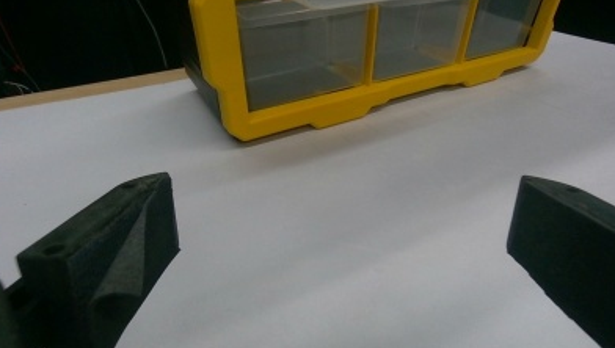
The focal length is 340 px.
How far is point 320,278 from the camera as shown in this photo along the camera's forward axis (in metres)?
0.17

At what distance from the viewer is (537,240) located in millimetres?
82

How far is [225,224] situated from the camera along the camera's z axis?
8.00 inches

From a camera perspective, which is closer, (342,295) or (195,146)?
(342,295)

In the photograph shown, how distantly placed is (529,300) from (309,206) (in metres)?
0.12

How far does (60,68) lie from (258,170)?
1659 mm

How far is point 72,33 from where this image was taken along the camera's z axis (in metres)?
1.40

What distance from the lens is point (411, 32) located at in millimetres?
308

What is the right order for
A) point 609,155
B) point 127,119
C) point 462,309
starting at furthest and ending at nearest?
point 127,119 > point 609,155 > point 462,309

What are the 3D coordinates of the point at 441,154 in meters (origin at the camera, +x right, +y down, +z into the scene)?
(0.105, -0.015, 0.264)

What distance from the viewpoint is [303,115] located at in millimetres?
280

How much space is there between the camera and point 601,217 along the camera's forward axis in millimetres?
69

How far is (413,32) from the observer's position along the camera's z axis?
309mm

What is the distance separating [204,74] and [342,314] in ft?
0.58

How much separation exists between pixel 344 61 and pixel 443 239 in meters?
0.17

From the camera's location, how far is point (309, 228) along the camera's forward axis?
0.658ft

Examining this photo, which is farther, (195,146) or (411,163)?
(195,146)

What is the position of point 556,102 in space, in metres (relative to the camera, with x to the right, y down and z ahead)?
(0.251, -0.072, 0.338)

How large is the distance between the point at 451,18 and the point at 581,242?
310 millimetres

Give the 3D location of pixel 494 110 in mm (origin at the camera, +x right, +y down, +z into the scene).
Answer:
(181, -61, 324)

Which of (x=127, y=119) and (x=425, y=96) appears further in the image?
(x=425, y=96)

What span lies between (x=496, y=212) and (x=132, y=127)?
295 millimetres

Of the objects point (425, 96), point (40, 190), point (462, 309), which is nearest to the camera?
point (462, 309)
